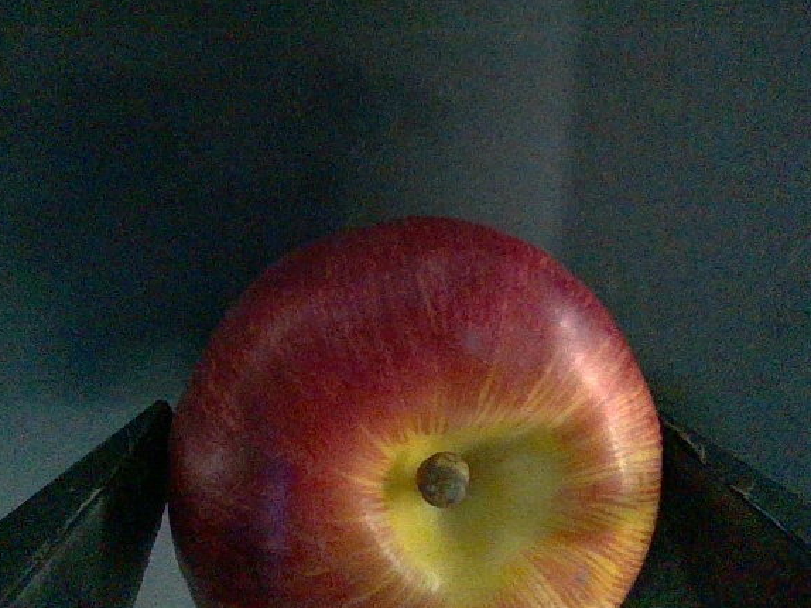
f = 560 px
> Find the distance between the red apple and the camera.
I'd say 7.2 centimetres.
